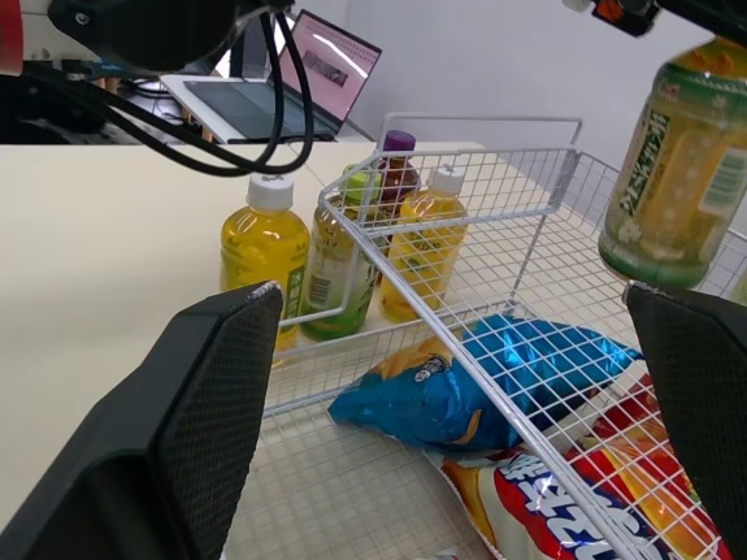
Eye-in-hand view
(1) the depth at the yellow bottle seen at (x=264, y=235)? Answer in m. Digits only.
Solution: 0.367
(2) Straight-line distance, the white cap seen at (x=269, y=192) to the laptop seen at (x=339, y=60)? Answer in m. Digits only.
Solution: 0.905
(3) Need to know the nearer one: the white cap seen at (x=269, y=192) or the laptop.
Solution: white cap
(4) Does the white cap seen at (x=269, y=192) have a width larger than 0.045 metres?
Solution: no
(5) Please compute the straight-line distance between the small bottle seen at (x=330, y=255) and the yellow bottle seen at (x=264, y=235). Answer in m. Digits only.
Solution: 0.066
